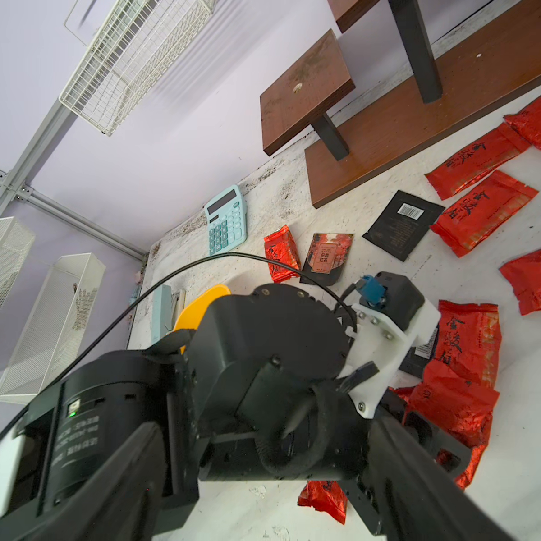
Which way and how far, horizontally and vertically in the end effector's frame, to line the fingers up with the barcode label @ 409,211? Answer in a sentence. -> To center the barcode label @ 409,211 on the tool axis, the gripper moves 0.208 m to the right and 0.045 m down.
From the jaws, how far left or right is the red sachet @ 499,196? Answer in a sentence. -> Compared with the fingertips, the red sachet @ 499,196 sits off to the side by 0.279 m to the right.
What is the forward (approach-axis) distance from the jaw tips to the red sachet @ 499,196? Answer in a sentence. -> Ignoring sideways offset, the red sachet @ 499,196 is ahead of the fingertips along the gripper's axis by 0.299 m.
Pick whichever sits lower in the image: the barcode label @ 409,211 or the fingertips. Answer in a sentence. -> In the image, the fingertips appear lower than the barcode label @ 409,211.
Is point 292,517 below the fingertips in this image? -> Yes.
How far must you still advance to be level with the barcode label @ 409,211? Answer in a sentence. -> In the pointing direction, the distance still to close between the jaws and the barcode label @ 409,211 is 0.366 m.
